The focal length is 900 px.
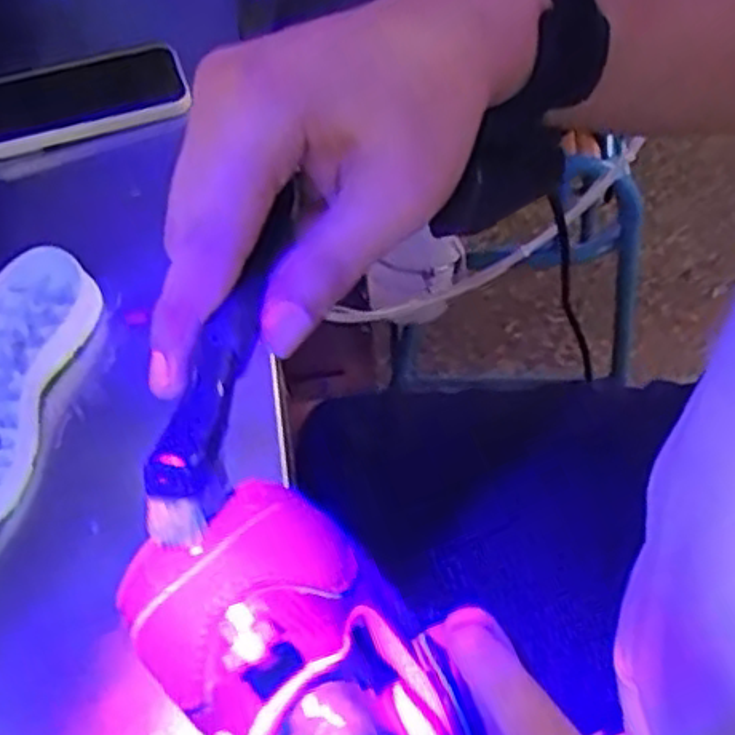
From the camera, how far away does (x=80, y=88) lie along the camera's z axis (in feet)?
2.286

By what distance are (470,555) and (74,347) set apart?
27.9cm

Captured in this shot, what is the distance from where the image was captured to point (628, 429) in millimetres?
607

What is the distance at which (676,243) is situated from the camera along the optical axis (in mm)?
1571

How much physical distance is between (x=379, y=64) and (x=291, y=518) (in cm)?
14.2

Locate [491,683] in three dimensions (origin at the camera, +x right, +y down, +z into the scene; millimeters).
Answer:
(33, 85, 238)

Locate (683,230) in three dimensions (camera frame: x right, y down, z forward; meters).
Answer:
(0.545, -0.234, 1.576)

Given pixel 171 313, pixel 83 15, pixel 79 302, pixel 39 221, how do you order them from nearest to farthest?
1. pixel 171 313
2. pixel 79 302
3. pixel 39 221
4. pixel 83 15

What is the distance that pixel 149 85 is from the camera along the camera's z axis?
28.72 inches

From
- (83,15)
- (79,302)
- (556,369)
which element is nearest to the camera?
(79,302)

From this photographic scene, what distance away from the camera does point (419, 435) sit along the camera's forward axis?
0.636m

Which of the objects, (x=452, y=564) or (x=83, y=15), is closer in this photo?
(x=452, y=564)

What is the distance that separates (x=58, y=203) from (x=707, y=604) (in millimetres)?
539

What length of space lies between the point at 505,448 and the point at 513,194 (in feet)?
0.936

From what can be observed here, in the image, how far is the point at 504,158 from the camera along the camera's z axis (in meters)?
0.343

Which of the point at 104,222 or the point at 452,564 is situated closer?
the point at 452,564

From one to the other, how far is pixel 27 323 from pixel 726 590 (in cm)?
41.4

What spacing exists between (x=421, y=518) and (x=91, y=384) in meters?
0.228

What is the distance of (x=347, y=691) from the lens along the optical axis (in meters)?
0.209

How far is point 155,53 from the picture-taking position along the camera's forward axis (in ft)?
2.337

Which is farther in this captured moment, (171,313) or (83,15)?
(83,15)

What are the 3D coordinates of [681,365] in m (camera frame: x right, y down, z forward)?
(0.497, -0.003, 1.433)

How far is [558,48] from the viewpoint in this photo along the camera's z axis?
32.2cm
